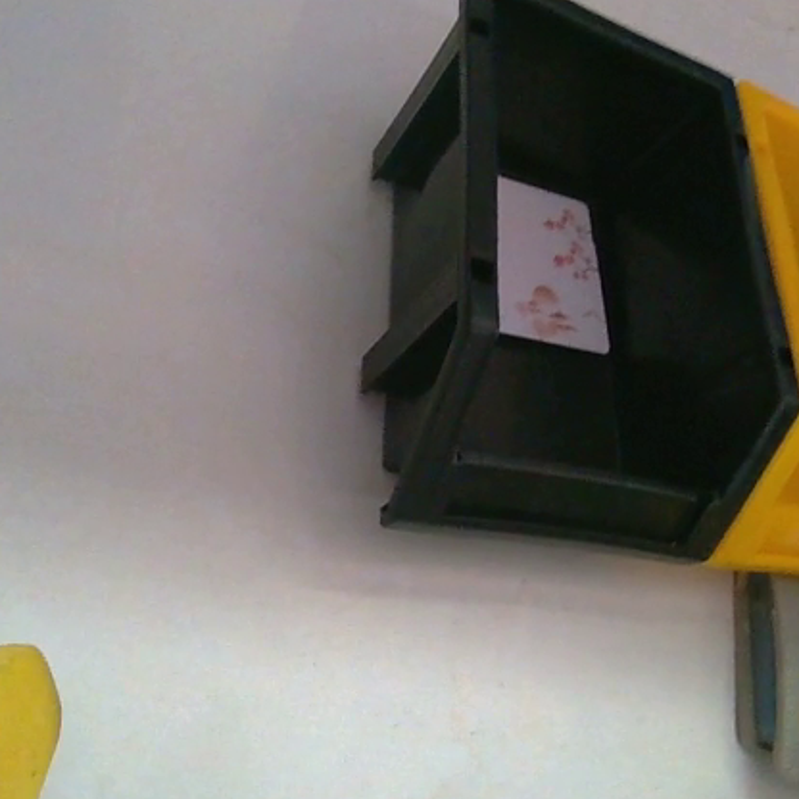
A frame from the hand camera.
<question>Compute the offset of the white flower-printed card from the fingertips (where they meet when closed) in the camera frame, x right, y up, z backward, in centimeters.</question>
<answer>[5.0, 8.0, -20.7]</answer>
